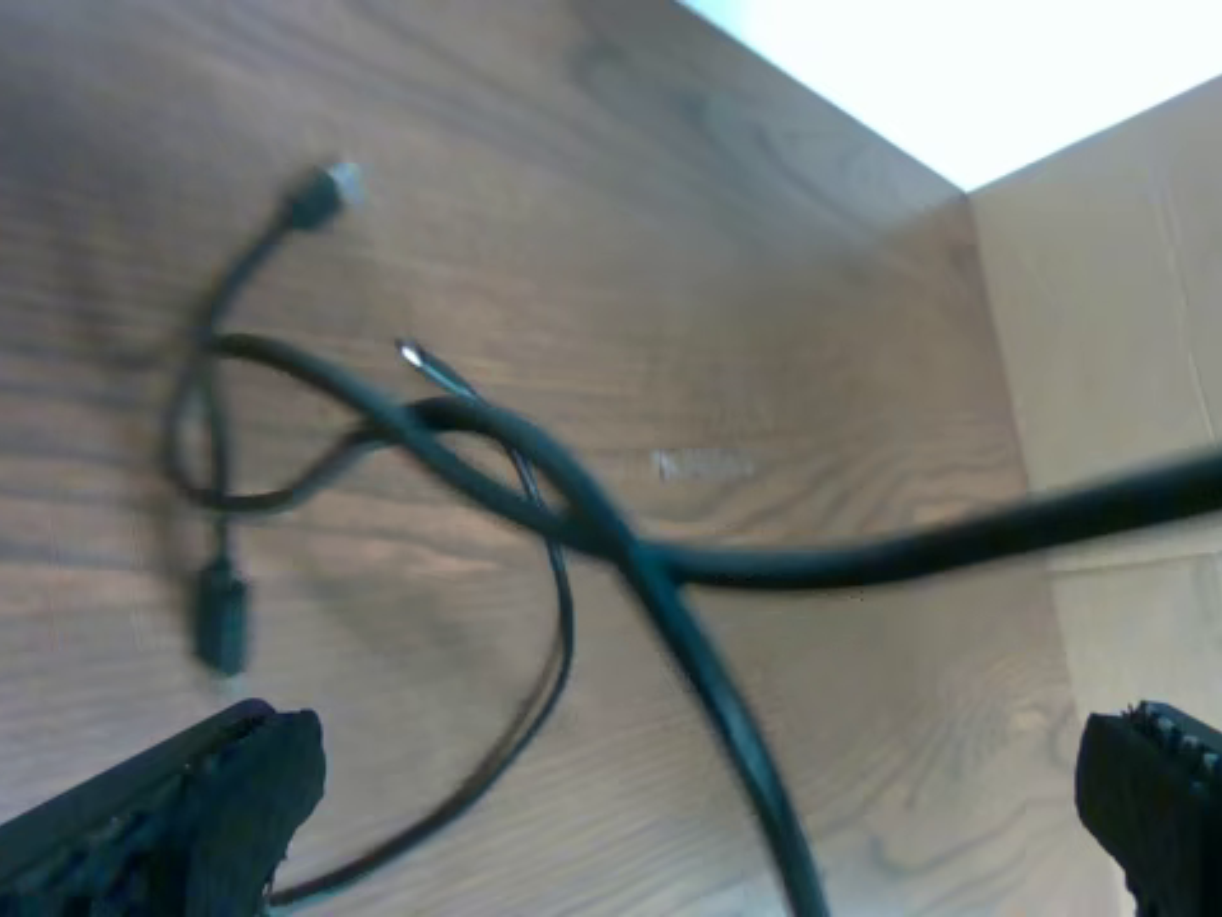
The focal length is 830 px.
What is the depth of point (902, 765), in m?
0.536
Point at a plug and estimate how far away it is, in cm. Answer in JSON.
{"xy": [222, 589], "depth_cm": 25.5}
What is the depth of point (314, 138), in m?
0.314
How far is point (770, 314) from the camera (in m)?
0.533
